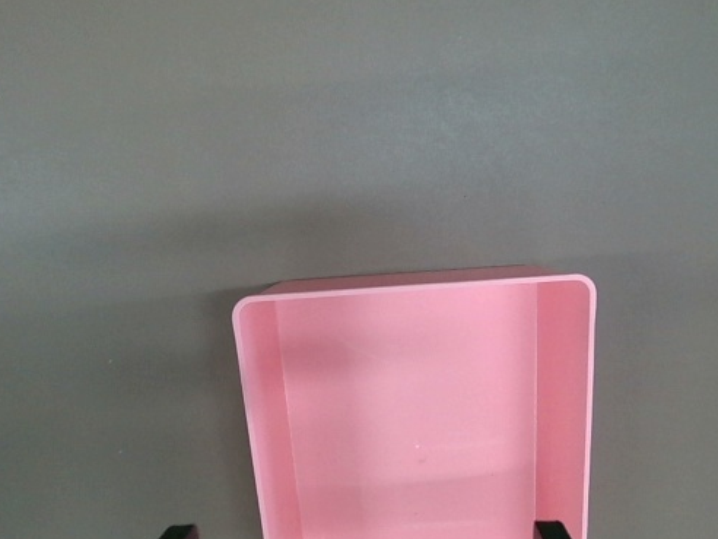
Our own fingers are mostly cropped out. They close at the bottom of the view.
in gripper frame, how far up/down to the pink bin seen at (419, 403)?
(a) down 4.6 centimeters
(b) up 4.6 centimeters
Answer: (a) down 4.6 centimeters
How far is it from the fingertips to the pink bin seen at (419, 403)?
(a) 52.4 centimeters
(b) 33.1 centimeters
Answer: (b) 33.1 centimeters
